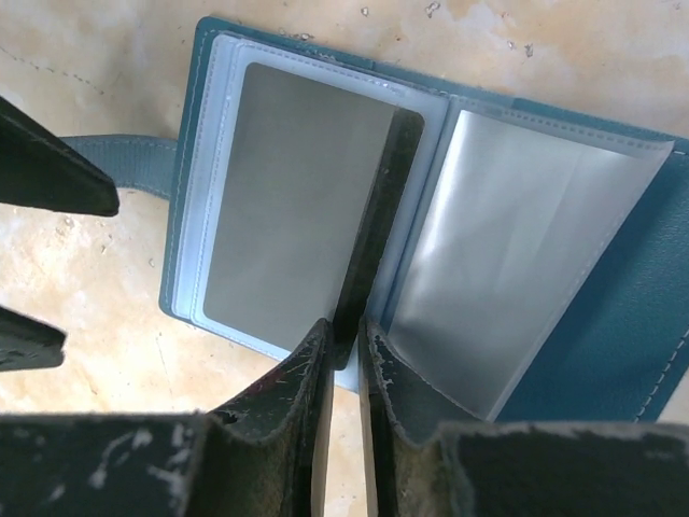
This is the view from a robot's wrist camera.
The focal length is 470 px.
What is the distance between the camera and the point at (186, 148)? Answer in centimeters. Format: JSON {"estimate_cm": 15.4}
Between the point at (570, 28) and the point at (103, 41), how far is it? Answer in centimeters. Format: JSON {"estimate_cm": 14.8}
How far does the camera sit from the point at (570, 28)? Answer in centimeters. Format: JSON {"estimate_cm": 11.7}
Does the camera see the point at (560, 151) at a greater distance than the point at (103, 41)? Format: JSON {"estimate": false}
